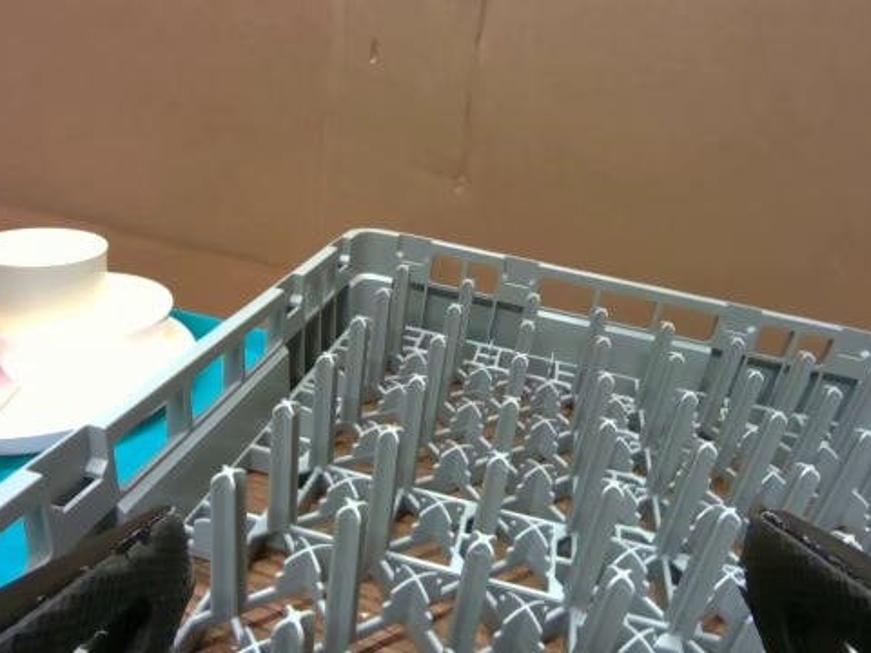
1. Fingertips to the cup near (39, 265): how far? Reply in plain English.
The cup near (39, 265) lies roughly 384 mm from the fingertips.
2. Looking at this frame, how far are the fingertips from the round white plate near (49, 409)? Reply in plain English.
The distance from the fingertips to the round white plate near (49, 409) is 353 mm.
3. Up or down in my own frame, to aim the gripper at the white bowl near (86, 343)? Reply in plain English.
For pointing at the white bowl near (86, 343), the required vertical shift in the gripper frame is down.
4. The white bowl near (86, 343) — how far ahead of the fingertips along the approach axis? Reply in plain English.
Moving straight along its axis, the tool tip reaches the level of the white bowl near (86, 343) after 263 mm.
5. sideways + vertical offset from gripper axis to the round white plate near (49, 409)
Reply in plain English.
The sideways and vertical offset from the gripper's axis to the round white plate near (49, 409) is 249 mm left and 119 mm down.
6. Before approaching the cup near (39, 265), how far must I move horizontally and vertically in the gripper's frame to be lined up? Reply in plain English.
The sideways and vertical offset from the gripper's axis to the cup near (39, 265) is 268 mm left and 47 mm down.
